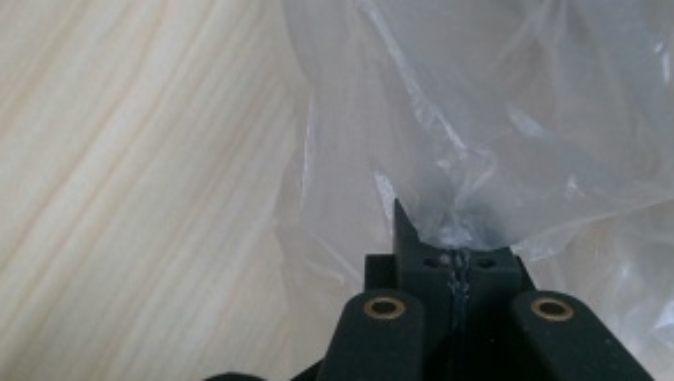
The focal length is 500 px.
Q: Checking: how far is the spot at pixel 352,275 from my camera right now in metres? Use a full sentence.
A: From the lens, the spot at pixel 352,275 is about 0.172m away.
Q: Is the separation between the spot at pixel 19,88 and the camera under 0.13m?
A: no
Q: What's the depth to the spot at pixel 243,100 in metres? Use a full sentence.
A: Along the camera's viewing axis, the spot at pixel 243,100 is 0.200m out.
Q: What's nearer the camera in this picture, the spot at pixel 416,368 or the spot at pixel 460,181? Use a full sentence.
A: The spot at pixel 416,368 and the spot at pixel 460,181 differ in depth, and the closer of them is the spot at pixel 416,368.
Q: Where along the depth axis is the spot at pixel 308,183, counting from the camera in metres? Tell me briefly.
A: The spot at pixel 308,183 sits 0.183m from the camera.
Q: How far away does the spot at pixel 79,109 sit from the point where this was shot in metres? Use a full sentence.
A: The spot at pixel 79,109 has a depth from the camera of 0.208m.
